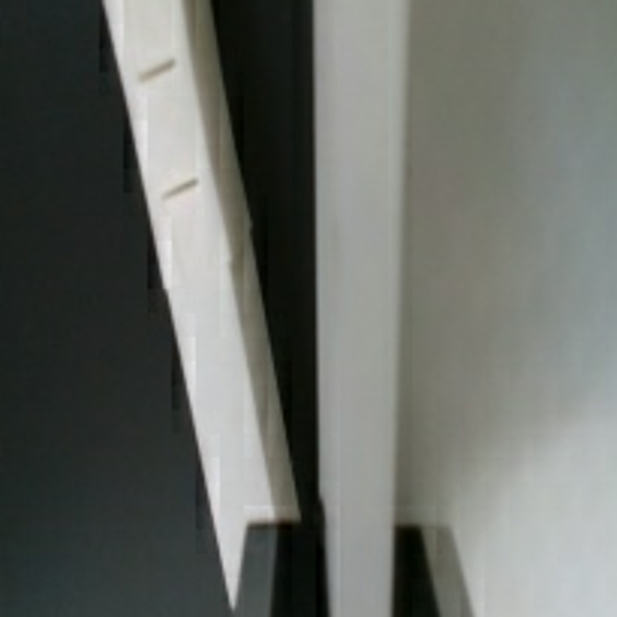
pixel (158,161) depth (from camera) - 14cm
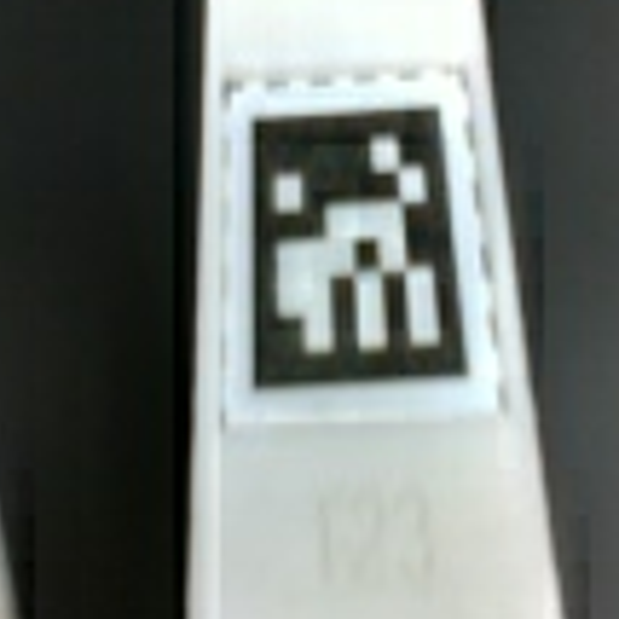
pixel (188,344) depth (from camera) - 19cm
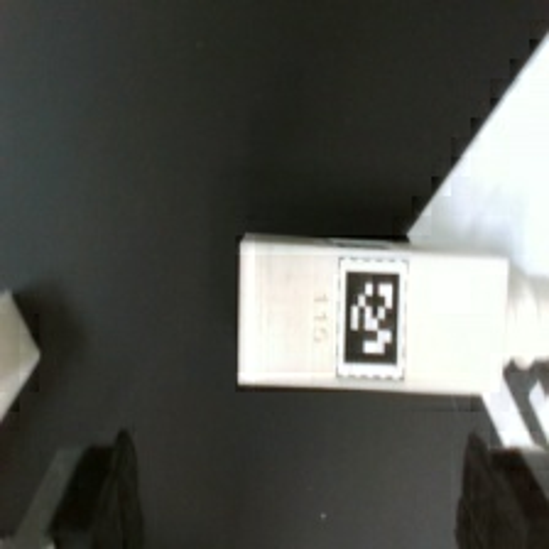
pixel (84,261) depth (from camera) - 17cm
